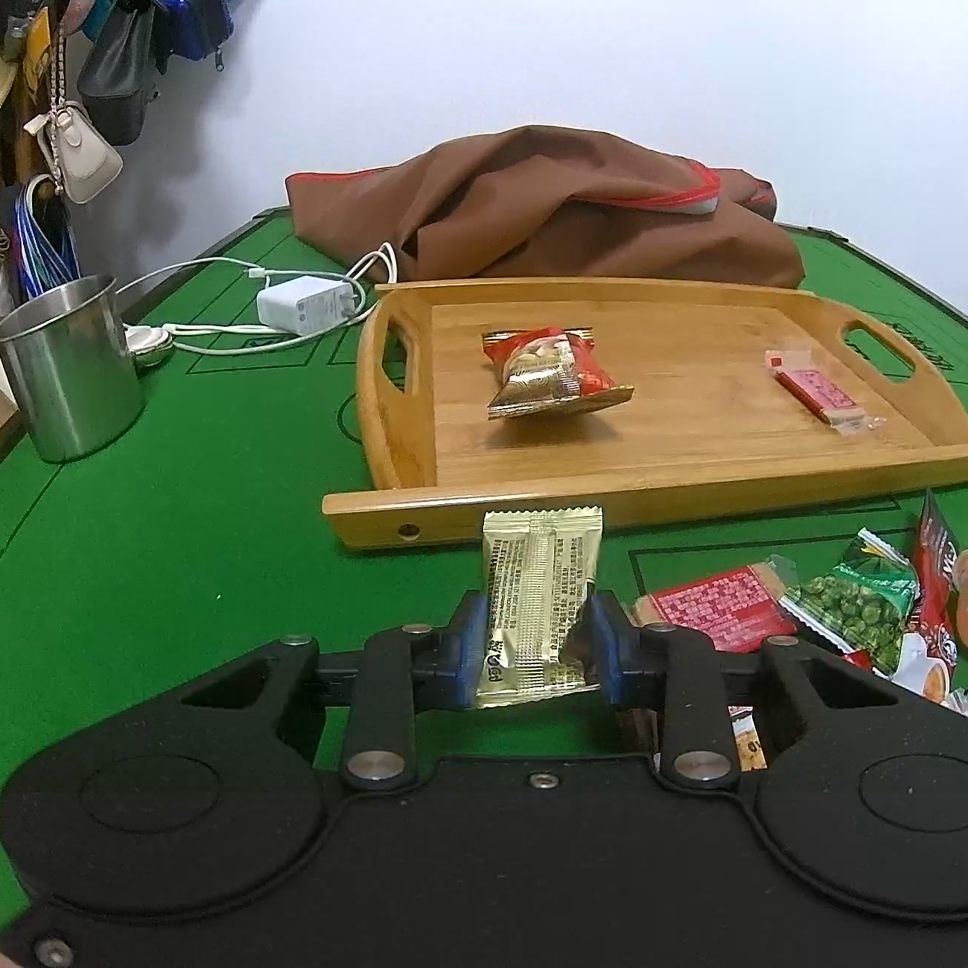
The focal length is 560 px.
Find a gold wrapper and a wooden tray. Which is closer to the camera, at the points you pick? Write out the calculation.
Gold wrapper: at (539, 556), depth ≈ 15.6 cm
Wooden tray: at (709, 438), depth ≈ 27.7 cm
Compare the depths: 15.6 < 27.7
Closer to the camera: gold wrapper
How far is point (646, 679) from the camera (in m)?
0.098
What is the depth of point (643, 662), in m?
0.102
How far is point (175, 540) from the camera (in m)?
0.210
